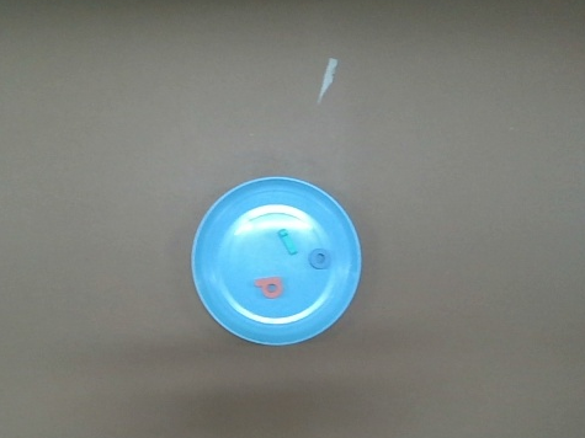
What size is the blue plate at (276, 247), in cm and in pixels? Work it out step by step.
Real span ≈ 19.7 cm
Edge pixels: (217, 320), (335, 201)
Span in pixels = √((335 - 217)² + (320 - 201)²) = 168 px
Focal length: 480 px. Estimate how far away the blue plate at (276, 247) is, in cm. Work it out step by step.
Distance = focal length × real span / span in pixels = 480 × 19.7 / 168 = 56.3 cm
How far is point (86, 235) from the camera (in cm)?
58.2
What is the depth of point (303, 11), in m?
0.556
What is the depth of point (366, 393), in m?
0.595
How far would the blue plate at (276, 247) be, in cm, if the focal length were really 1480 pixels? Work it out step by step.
Distance = focal length × real span / span in pixels = 1480 × 19.7 / 168 = 173.5 cm
